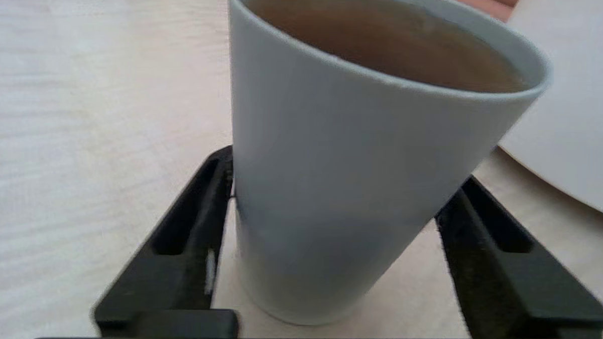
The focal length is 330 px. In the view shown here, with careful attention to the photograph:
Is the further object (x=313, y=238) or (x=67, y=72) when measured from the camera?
(x=67, y=72)

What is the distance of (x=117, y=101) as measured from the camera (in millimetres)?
215

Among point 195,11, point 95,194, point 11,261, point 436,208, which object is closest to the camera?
point 436,208

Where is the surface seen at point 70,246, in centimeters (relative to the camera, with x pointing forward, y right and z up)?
(13.5, -9.7, -3.2)

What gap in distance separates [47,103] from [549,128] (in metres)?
0.309

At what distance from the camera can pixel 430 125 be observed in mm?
52

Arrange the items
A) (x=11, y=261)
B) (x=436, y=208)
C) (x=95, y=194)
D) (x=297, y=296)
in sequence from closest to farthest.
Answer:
(x=436, y=208)
(x=297, y=296)
(x=11, y=261)
(x=95, y=194)

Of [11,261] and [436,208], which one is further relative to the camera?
[11,261]

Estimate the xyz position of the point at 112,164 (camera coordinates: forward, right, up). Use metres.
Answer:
(0.173, -0.101, 0.003)

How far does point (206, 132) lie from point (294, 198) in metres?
0.150

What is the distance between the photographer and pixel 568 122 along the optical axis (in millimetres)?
190

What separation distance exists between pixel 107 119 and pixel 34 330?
127mm

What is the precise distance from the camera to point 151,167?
0.580 ft

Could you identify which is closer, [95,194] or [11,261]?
[11,261]

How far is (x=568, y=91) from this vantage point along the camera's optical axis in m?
0.188

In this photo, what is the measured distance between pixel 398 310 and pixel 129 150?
0.162m

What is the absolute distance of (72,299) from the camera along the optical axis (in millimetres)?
120

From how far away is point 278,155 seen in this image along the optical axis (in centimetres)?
6.6

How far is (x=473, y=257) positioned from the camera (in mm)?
79

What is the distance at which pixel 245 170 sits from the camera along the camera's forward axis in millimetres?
81

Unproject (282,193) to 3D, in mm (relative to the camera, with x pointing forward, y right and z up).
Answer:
(72, -4, -5)

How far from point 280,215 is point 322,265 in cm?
2.0

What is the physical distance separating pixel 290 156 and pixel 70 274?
0.387 feet
